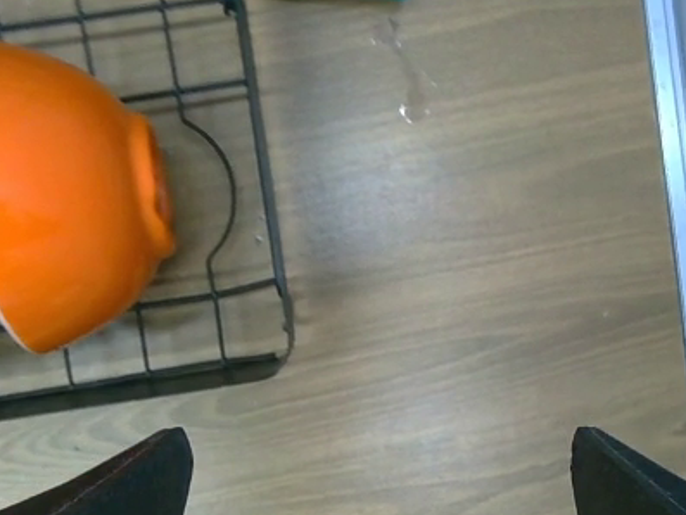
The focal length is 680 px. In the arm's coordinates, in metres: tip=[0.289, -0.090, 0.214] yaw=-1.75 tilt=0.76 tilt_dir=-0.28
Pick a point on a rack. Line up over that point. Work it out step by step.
Rack: pixel (165, 35)
Where the gripper would land: (359, 347)
Offset right in the image ≈ -0.088 m
Offset up in the image ≈ 0.150 m
Image right, in the arm's axes = (cos(yaw), sin(yaw)) = (cos(-1.75), sin(-1.75)) = (-0.178, -0.984)
Image up, in the arm's axes = (-sin(yaw), cos(yaw)) = (0.984, -0.178)
Move = offset right * image right + offset up * image up = -0.088 * (-0.178, -0.984) + 0.150 * (0.984, -0.178) = (0.163, 0.060) m
Goal = tip + move = (0.289, -0.090) + (0.163, 0.060) = (0.452, -0.030) m
Distance to move = sqrt(0.163^2 + 0.060^2) = 0.174 m
Lined up to begin with (within 0.02 m)? 0.174 >= 0.02, so no
